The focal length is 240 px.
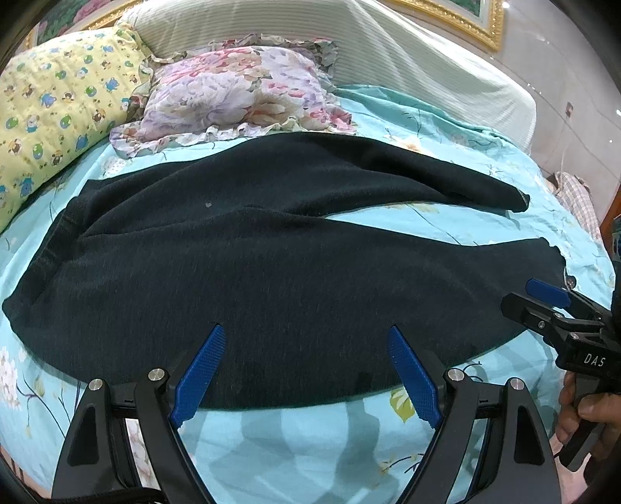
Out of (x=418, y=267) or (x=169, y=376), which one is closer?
(x=169, y=376)

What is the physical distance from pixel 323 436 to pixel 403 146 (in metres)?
0.487

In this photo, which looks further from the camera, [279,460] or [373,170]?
[373,170]

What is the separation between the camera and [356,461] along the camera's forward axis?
9.7 cm

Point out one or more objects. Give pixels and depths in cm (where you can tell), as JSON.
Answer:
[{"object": "waistband", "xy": [51, 248]}, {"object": "yellow patterned pillow", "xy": [58, 104]}, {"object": "floral pillow", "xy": [241, 89], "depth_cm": 33.1}, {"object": "turquoise floral bedsheet", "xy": [310, 445], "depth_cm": 10.3}, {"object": "striped headboard", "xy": [271, 27]}]

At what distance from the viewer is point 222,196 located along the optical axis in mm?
231

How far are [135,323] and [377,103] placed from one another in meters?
0.590

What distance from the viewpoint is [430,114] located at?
458 millimetres

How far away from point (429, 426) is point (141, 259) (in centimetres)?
24.8

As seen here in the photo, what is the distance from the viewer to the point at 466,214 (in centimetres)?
27.4

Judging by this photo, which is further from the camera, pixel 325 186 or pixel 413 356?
pixel 325 186

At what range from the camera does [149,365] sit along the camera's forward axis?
0.118m

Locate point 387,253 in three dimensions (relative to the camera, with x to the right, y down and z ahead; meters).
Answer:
(0.073, -0.006, 0.203)

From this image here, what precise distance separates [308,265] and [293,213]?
65mm

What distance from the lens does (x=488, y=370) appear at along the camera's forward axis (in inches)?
5.29

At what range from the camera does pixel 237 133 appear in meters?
0.347

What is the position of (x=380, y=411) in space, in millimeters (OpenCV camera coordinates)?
(45, 91, 118)

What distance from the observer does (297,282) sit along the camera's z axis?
0.567 feet
